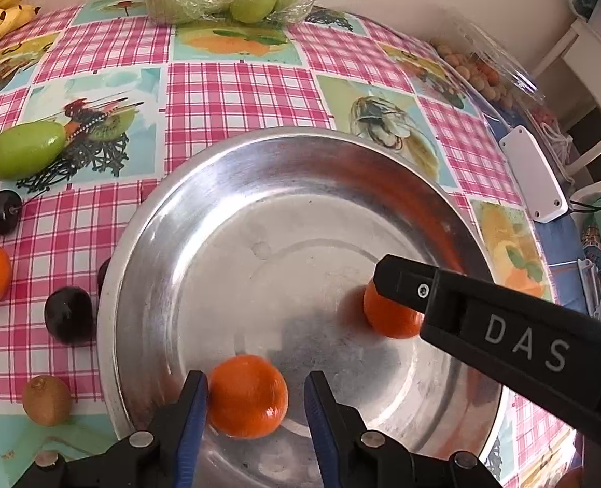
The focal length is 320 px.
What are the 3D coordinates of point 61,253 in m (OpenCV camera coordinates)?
(-0.129, 0.000, 0.139)

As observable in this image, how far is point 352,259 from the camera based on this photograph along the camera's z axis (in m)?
0.19

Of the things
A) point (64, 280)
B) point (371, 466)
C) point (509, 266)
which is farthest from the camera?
point (509, 266)

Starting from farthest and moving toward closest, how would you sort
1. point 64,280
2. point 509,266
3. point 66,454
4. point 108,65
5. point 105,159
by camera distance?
point 509,266 → point 108,65 → point 105,159 → point 64,280 → point 66,454

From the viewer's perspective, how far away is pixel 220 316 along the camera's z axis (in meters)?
0.15

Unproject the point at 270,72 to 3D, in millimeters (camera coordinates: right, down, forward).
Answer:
(-20, -150, 247)

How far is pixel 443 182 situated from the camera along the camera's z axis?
10.20 inches

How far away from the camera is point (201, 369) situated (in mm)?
138

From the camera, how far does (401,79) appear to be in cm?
31.4

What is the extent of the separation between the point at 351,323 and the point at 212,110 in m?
0.17

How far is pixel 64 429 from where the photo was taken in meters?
0.10

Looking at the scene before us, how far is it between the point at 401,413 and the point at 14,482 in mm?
226

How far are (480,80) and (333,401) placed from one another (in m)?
0.52

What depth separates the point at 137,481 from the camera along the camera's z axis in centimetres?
4.8

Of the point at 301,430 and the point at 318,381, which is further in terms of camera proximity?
the point at 301,430

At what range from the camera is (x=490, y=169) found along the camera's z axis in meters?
0.31

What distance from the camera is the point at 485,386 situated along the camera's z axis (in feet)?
0.56

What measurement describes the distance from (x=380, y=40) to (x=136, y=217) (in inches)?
15.81

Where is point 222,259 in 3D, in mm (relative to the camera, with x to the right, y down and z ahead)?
(-41, 8, 165)

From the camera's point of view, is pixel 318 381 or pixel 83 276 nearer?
pixel 318 381

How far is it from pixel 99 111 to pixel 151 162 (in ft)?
0.23

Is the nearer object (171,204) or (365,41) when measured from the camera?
(171,204)

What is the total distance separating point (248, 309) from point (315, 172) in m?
0.10
